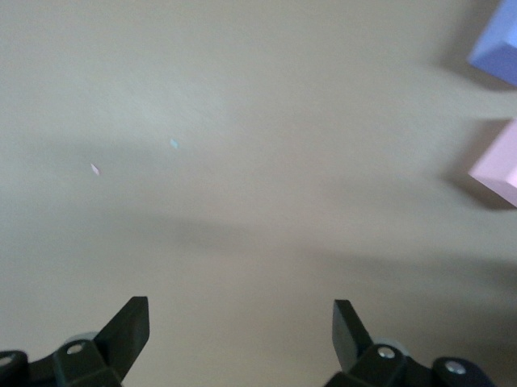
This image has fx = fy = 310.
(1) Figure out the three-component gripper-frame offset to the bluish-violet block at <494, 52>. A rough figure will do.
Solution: right: 20 centimeters, up: 17 centimeters, forward: 10 centimeters
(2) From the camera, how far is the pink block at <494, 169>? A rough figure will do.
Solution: 27 centimeters
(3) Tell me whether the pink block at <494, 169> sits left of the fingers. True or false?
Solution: false
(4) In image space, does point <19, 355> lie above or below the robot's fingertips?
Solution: below
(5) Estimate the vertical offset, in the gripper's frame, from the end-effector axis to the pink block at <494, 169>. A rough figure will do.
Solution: up: 8 centimeters
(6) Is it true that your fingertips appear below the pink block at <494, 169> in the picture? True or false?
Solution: true
